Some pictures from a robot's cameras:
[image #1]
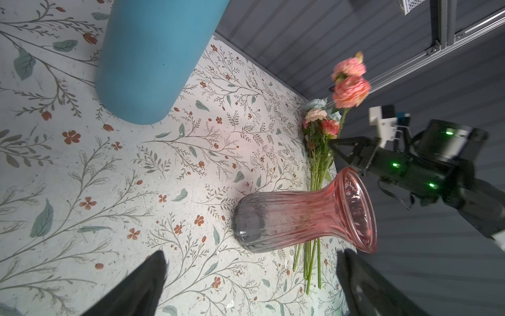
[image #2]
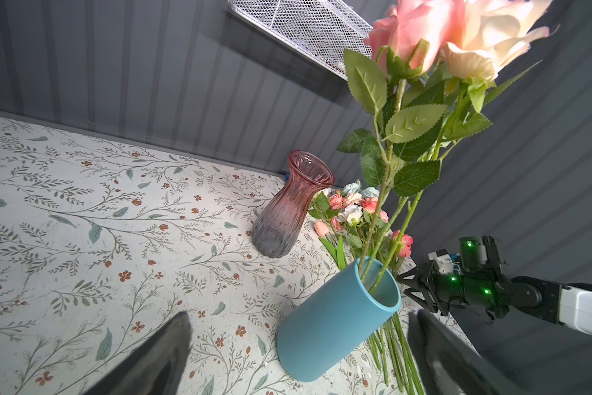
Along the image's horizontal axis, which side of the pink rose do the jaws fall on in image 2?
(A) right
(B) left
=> B
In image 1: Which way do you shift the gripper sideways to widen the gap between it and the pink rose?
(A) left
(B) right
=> A
